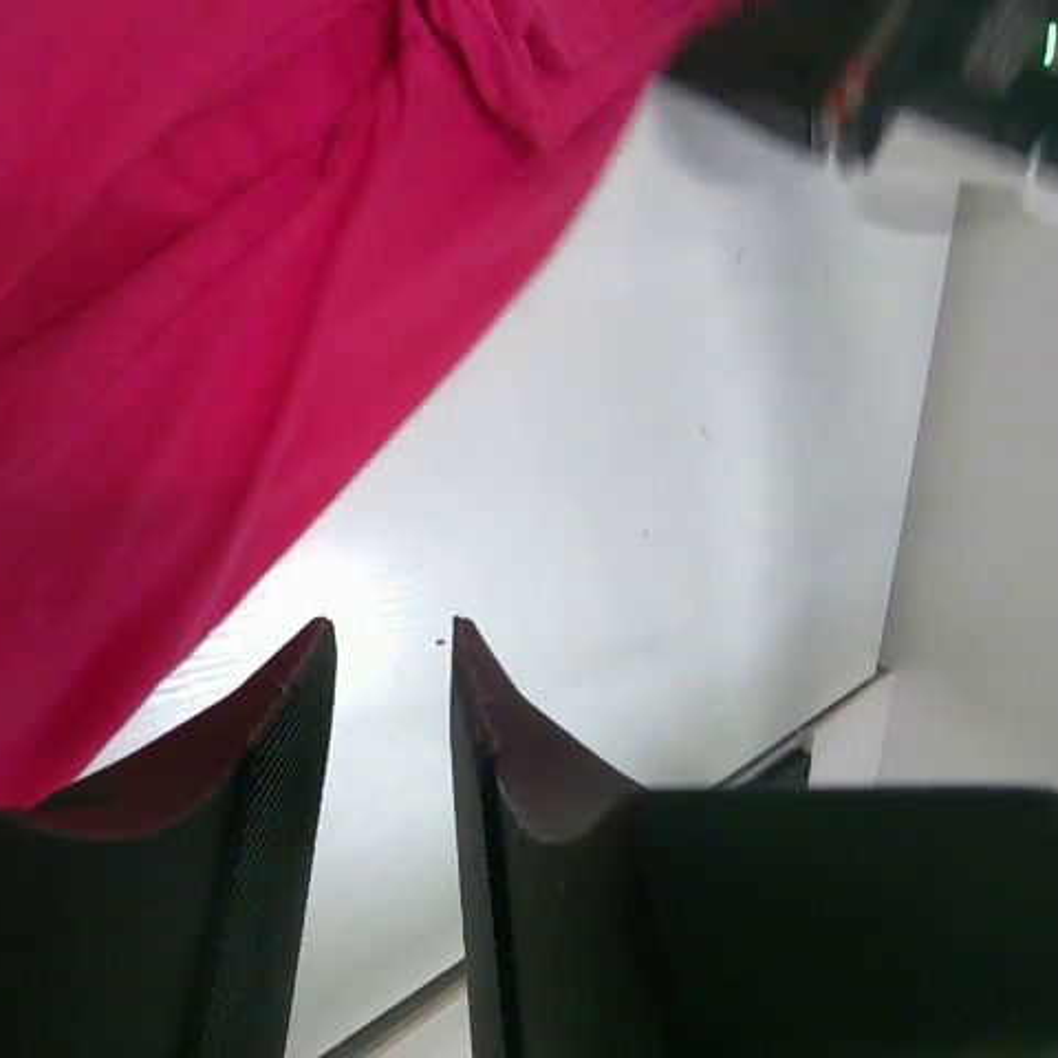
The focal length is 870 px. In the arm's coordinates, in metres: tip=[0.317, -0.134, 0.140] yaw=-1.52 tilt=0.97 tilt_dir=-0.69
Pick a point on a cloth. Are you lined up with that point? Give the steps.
Cloth: pixel (87, 281)
Spot straight below the gripper: (93, 527)
Offset right in the image ≈ 0.004 m
Offset up in the image ≈ 0.064 m
Image right, in the arm's axes = (cos(yaw), sin(yaw)) = (cos(-1.52), sin(-1.52)) = (0.051, -0.999)
Image up, in the arm's axes = (-sin(yaw), cos(yaw)) = (0.999, 0.051)
Move = offset right · image right + offset up · image up = 0.004 · (0.051, -0.999) + 0.064 · (0.999, 0.051) = (0.064, -0.001) m
New position = tip + move = (0.317, -0.134) + (0.064, -0.001) = (0.381, -0.135) m
Length of the move = √(0.064² + (-0.001)²) = 0.064 m
Lined up (within 0.02 m)? 0.064 ≥ 0.02, so no
